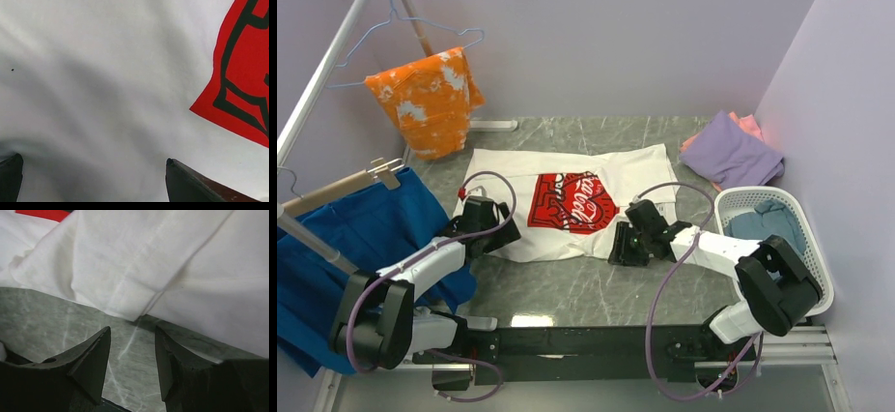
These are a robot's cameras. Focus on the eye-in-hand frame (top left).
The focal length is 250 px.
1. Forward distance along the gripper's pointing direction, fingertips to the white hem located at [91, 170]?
0.6 centimetres more.
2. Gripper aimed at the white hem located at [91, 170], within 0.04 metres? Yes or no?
yes
